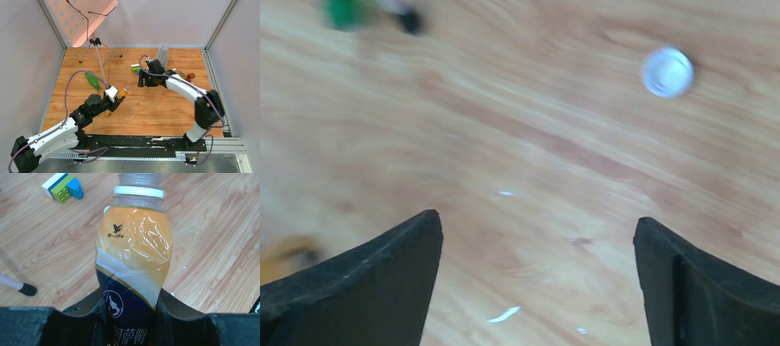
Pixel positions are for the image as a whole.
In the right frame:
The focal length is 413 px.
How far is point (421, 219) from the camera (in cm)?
13.4
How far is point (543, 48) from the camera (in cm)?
31.9
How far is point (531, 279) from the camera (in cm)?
34.0
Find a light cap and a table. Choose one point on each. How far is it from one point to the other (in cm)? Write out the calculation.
Light cap: at (667, 72), depth ≈ 27.2 cm
Table: at (774, 183), depth ≈ 25.9 cm
Offset across the image ≈ 9.8 cm
Depth offset = 27.2 - 25.9 = 1.3 cm
Total distance = √(offset across the image² + depth offset²) = √(9.8² + 1.3²) = 9.9 cm
